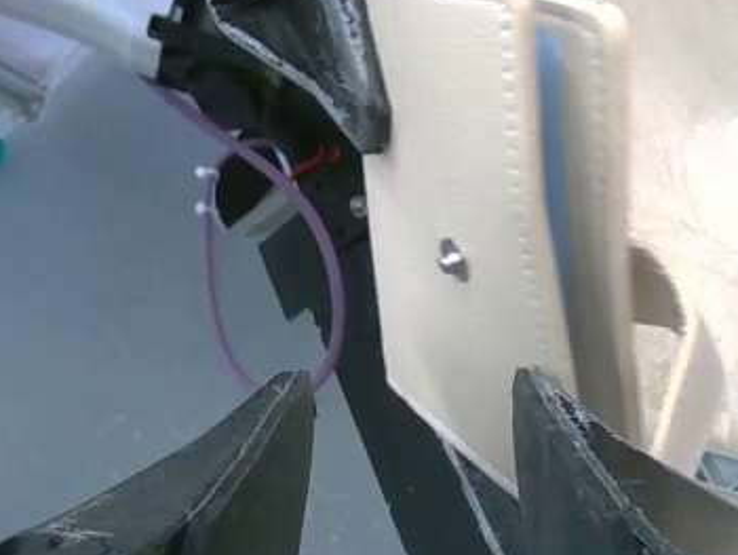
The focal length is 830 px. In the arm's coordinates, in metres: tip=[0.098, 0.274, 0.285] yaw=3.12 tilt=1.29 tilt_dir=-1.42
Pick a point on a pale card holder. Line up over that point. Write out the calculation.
Pale card holder: pixel (511, 264)
Going straight down, the gripper lands at: (457, 406)
Error right in the image: about 0.026 m
Error up in the image: about 0.014 m
Image right, in the arm's axes = (cos(yaw), sin(yaw)) = (cos(3.12), sin(3.12)) = (-1.000, 0.022)
Image up, in the arm's axes = (-sin(yaw), cos(yaw)) = (-0.022, -1.000)
Move = error right * image right + error up * image up = 0.026 * (-1.000, 0.022) + 0.014 * (-0.022, -1.000) = (-0.026, -0.013) m
Goal = tip + move = (0.098, 0.274) + (-0.026, -0.013) = (0.072, 0.261) m
Length of the move = sqrt((-0.026)^2 + (-0.013)^2) = 0.029 m
Lined up already (within 0.02 m)? 0.029 >= 0.02, so no
